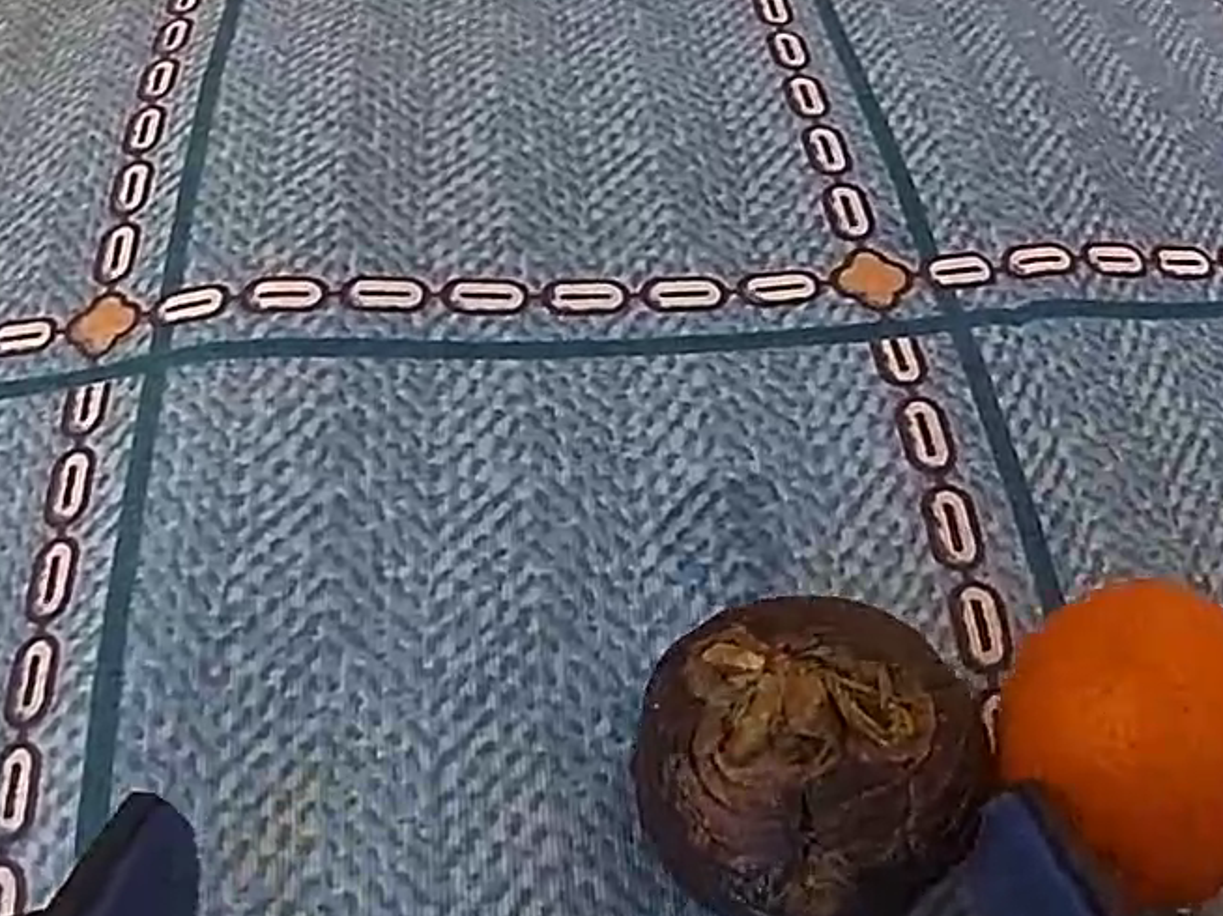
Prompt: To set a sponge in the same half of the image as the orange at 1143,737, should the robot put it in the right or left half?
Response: right

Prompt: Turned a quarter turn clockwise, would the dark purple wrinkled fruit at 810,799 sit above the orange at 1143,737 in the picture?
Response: yes

